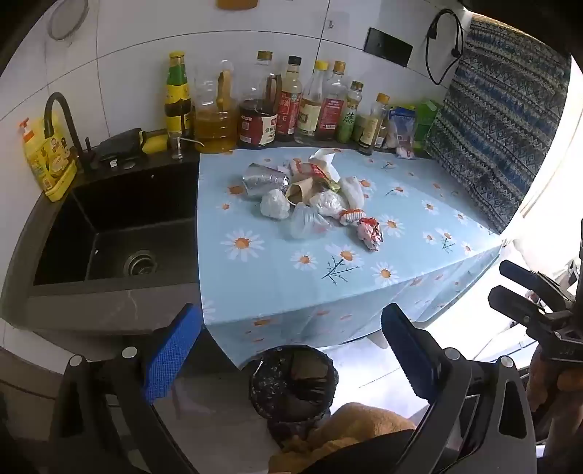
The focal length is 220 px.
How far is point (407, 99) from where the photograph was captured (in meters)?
0.601

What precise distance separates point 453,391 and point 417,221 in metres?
0.498

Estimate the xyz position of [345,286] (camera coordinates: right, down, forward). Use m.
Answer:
(0.081, 0.066, 0.338)

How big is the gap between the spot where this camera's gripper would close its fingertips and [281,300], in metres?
0.184

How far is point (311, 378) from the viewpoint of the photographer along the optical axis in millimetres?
622

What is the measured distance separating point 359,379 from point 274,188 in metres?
1.089

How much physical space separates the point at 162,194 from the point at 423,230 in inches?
25.76

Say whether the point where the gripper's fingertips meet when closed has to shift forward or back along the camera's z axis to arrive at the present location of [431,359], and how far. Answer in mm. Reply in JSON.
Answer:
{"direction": "back", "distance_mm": 67}

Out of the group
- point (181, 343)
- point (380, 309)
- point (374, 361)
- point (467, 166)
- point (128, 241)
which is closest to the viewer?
point (181, 343)

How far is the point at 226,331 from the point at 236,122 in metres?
0.474

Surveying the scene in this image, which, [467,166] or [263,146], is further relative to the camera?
[467,166]

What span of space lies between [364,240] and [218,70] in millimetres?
465

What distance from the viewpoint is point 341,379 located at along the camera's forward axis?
993mm

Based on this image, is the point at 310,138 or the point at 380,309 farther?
the point at 310,138

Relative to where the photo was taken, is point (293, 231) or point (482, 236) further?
point (482, 236)

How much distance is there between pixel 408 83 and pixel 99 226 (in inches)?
43.41

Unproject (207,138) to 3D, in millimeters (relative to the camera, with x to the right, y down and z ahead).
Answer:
(-205, -254, 473)

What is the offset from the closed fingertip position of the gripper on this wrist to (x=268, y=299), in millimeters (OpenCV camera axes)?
(-33, 42, 176)

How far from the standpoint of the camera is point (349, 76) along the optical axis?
51.2cm

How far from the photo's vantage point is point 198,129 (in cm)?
45.4

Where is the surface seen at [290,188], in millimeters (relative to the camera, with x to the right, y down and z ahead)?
(-4, -94, 377)

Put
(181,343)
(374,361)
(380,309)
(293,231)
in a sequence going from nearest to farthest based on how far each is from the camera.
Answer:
1. (181,343)
2. (293,231)
3. (380,309)
4. (374,361)

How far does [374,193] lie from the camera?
1.651 feet

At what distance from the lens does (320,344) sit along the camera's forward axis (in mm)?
635

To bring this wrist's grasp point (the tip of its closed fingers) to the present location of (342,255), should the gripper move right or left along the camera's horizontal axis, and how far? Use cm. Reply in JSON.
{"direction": "right", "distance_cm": 8.4}

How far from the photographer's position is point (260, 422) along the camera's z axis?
80.0 centimetres

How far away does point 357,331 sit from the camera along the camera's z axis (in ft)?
2.001
